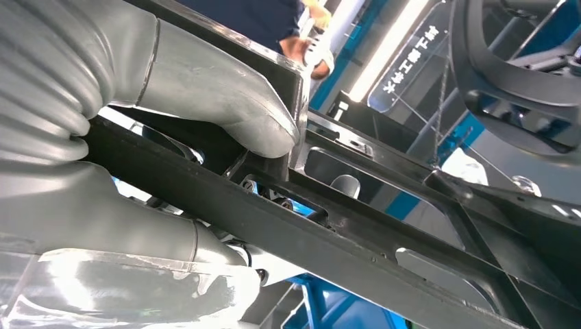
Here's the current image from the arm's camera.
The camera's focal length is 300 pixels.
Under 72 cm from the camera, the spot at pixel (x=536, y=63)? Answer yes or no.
yes
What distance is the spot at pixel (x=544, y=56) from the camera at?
30.0 cm
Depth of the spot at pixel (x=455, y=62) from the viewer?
29.9 cm
